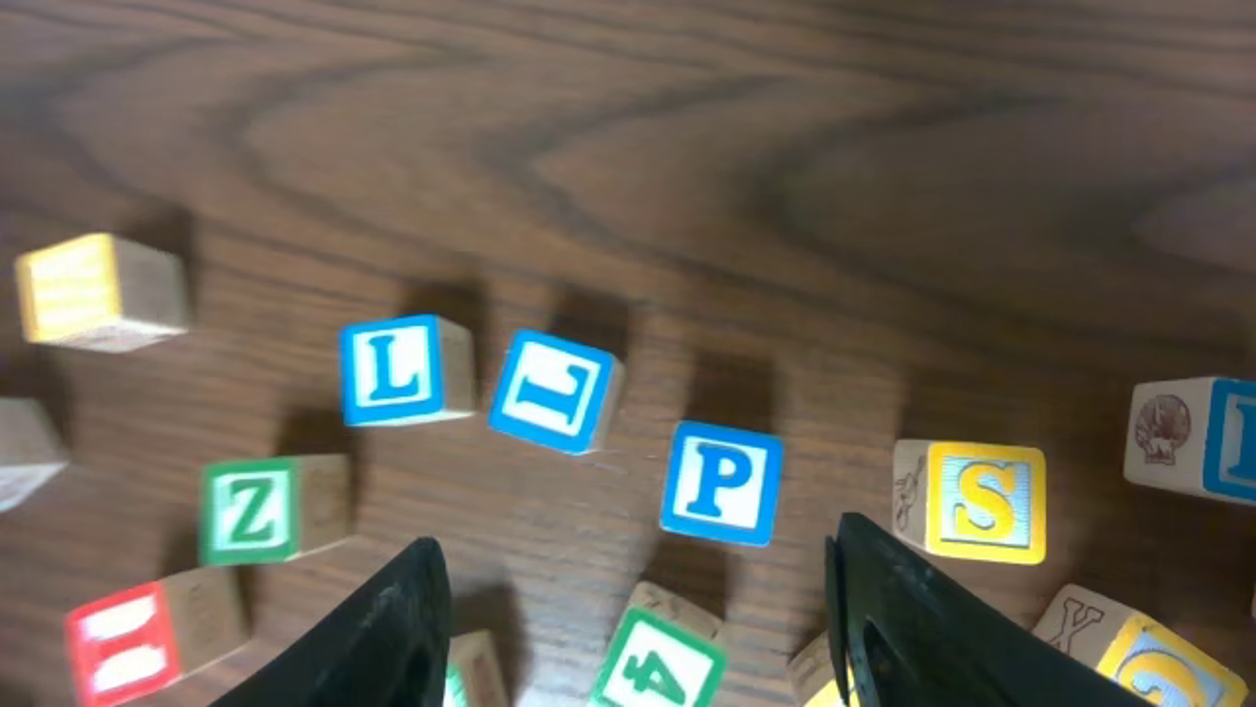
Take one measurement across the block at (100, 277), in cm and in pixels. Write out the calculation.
True size ≈ 4.1 cm
Opposite edges: (94, 233), (110, 350)
Apparent size = sqrt((110 - 94)^2 + (350 - 233)^2) = 118 px
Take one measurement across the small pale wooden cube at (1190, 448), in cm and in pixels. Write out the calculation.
True size ≈ 3.0 cm
Opposite edges: (1190, 380), (1190, 493)
Apparent size = 493 - 380 = 113 px
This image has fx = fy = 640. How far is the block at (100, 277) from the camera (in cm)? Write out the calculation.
Distance from the camera = focal length * true size / apparent size = 640 * 4.1 / 118 = 22.2 cm
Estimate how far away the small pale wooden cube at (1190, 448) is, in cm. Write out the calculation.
Distance from the camera = focal length * true size / apparent size = 640 * 3.0 / 113 = 17.0 cm
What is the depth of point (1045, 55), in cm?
21.1
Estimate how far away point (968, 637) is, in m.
0.060
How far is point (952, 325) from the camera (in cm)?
20.3
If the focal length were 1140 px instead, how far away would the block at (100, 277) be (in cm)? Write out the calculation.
Distance from the camera = focal length * true size / apparent size = 1140 * 4.1 / 118 = 39.6 cm
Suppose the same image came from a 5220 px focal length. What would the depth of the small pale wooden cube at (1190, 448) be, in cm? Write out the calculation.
Distance from the camera = focal length * true size / apparent size = 5220 * 3.0 / 113 = 138.6 cm
